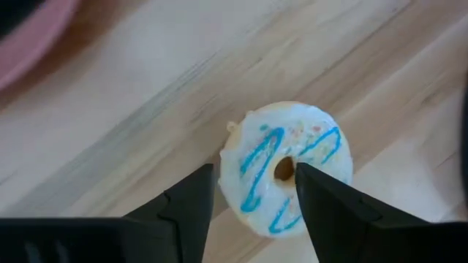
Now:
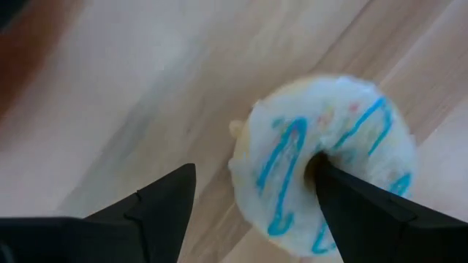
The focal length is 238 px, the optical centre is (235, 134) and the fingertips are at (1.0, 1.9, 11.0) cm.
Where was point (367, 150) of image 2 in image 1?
[321, 161]
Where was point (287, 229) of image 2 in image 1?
[255, 208]
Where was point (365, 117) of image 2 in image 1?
[323, 138]
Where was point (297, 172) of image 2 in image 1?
[271, 165]
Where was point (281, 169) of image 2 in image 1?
[260, 161]
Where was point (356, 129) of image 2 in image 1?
[316, 144]
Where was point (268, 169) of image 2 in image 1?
[251, 159]
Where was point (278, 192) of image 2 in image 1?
[255, 178]
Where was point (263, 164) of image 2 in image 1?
[248, 155]
